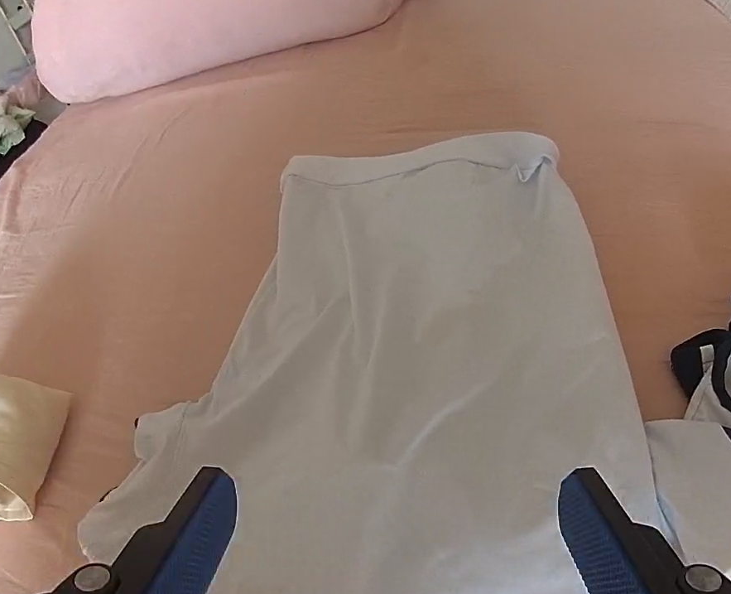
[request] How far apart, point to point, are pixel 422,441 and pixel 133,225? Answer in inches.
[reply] 19.3 inches
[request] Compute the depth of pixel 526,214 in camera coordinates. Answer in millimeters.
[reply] 396 millimeters
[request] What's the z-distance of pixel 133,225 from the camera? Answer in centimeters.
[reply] 59.9 centimeters
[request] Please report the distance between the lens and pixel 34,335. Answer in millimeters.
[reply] 515 millimeters
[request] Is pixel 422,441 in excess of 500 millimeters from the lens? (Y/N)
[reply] N
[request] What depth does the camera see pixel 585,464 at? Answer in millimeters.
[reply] 241 millimeters
